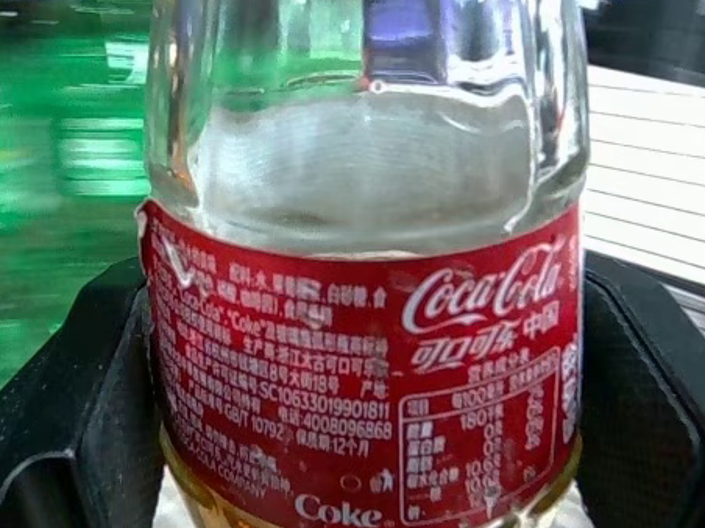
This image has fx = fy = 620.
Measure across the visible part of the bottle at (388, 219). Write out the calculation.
Physical span ≈ 4.8 cm
Edge pixels: (138, 219), (579, 219)
Span in pixels = 579 - 138 = 441 px
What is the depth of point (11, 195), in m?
0.184
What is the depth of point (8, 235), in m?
0.188
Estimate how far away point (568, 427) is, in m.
0.069
